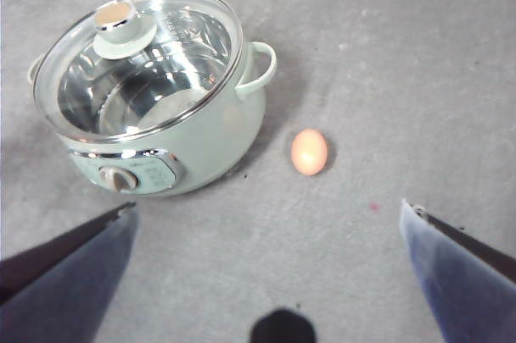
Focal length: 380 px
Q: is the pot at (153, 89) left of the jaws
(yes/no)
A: Yes.
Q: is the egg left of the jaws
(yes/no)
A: No.
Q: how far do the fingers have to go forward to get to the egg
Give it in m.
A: 0.285
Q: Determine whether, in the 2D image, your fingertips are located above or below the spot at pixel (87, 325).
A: Above.
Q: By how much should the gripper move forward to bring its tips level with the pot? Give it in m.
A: 0.394
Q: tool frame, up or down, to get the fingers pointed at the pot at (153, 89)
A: down
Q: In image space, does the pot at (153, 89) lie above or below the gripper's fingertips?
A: Above.
